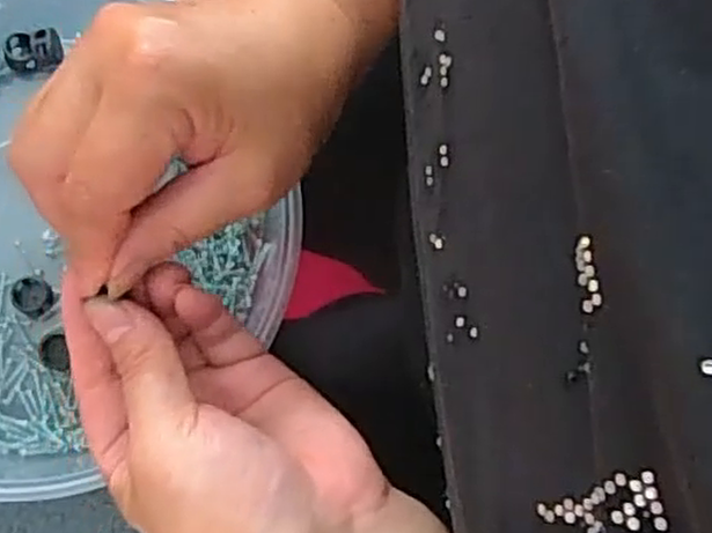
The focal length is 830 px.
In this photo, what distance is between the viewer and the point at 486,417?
0.18 m

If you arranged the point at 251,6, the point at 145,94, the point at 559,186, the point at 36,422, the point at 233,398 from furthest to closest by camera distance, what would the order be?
the point at 36,422 > the point at 233,398 > the point at 251,6 > the point at 145,94 > the point at 559,186

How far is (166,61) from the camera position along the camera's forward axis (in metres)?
0.23

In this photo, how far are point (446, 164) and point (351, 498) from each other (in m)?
0.12

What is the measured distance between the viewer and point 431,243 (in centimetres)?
20.0

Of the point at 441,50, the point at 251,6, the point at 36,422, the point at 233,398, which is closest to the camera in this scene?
the point at 441,50

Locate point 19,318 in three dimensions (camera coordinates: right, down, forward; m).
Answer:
(-0.152, 0.024, 0.363)

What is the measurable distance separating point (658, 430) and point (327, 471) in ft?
0.45

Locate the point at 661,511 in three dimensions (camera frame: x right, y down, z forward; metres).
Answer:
(0.050, 0.040, 0.143)

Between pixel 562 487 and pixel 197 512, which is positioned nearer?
pixel 562 487

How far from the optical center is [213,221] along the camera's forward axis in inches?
10.20

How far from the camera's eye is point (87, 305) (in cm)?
26.8

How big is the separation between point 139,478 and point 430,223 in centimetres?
11.8

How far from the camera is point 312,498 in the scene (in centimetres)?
24.8

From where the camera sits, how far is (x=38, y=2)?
14.79 inches

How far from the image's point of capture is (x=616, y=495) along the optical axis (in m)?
0.15

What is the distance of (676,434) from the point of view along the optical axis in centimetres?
13.7

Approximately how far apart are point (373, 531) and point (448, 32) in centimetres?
14.6

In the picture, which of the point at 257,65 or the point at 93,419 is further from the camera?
the point at 93,419

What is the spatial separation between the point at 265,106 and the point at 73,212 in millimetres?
64

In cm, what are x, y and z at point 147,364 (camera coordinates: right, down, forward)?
(-6.6, 3.1, 25.9)
